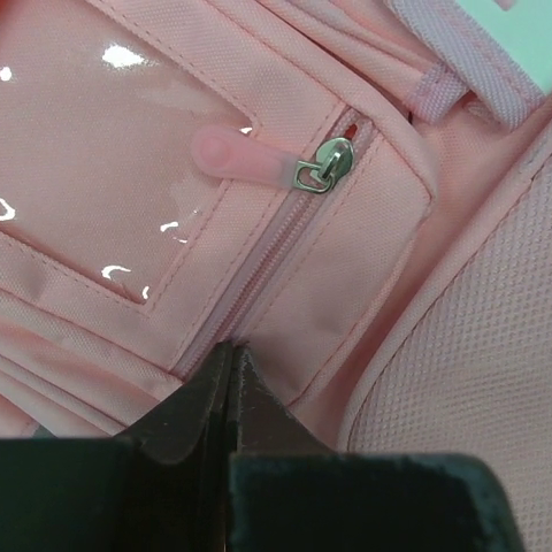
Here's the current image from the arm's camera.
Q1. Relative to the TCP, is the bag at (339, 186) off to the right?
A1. yes

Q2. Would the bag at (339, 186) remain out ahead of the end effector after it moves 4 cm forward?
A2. no

